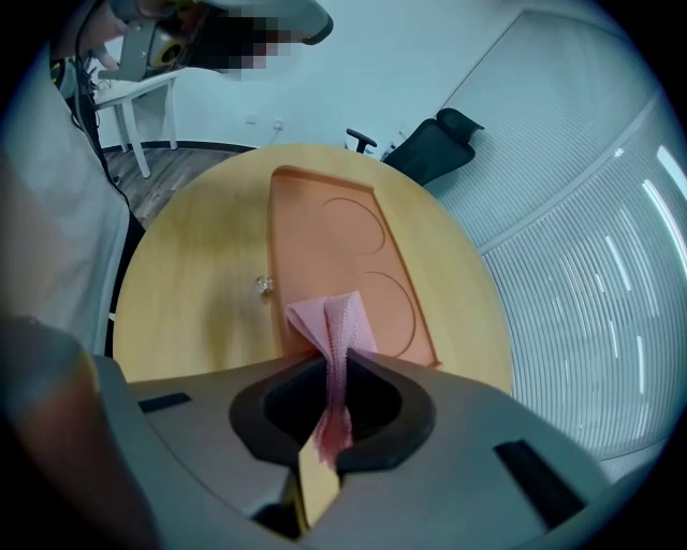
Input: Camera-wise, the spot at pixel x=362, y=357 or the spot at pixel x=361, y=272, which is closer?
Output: The spot at pixel x=362, y=357
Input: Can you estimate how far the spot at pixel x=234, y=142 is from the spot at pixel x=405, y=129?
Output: Roughly 1690 mm
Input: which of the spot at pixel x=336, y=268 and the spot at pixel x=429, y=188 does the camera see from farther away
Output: The spot at pixel x=429, y=188
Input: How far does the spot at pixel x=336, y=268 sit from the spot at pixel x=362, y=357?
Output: Roughly 83 mm
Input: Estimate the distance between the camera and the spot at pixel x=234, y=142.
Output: Roughly 1207 mm
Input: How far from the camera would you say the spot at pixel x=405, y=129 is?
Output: Roughly 1175 mm
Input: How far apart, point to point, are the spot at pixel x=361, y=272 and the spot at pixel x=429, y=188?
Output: Roughly 1252 mm
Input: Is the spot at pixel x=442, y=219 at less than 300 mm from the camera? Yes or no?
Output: No
